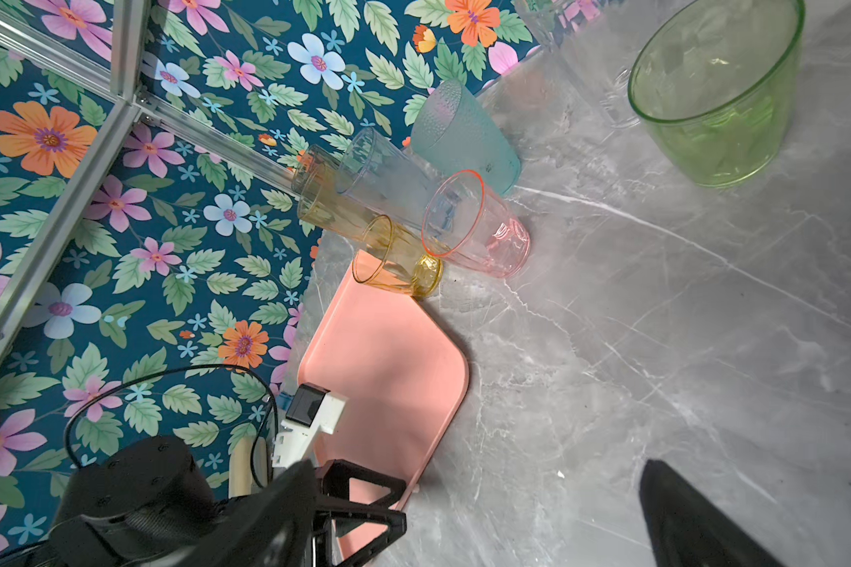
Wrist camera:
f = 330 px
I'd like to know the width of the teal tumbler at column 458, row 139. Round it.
7 centimetres
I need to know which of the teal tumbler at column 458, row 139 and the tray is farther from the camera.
the tray
